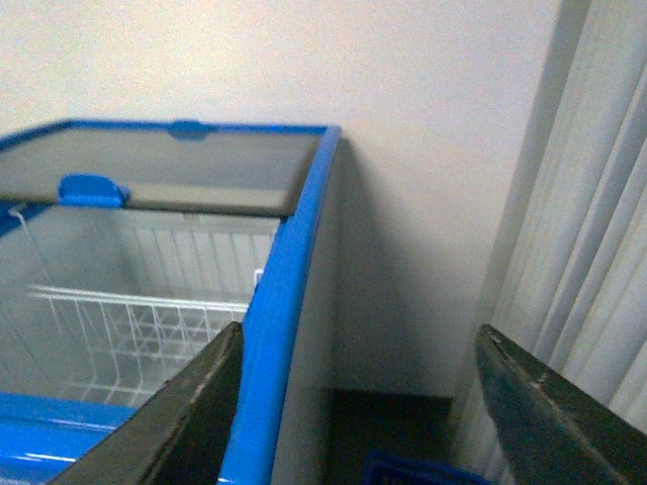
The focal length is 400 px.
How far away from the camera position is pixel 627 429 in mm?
65

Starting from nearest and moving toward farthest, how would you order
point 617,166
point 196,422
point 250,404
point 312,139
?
point 196,422
point 250,404
point 617,166
point 312,139

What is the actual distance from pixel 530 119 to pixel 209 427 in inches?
26.87

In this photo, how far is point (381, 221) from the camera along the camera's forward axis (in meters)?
0.738

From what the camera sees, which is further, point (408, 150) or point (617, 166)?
point (408, 150)

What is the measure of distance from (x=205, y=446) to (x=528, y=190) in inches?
26.42

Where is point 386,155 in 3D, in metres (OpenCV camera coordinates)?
(0.105, -0.155, 0.674)

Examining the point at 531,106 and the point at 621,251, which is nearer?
the point at 621,251

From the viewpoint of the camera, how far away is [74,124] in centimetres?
70.4

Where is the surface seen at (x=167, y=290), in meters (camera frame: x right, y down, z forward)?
(-0.312, 0.086, 0.800)

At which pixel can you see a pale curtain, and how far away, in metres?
[586,202], 0.467 metres

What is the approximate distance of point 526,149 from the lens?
0.636 meters

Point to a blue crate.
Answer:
[404,469]

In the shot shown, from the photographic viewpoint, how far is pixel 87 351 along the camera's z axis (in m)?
0.649

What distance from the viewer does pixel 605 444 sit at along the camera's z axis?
0.062 meters

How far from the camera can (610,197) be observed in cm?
43.1

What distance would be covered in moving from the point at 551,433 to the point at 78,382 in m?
0.739

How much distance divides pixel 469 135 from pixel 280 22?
0.337 metres

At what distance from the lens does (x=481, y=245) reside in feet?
2.445
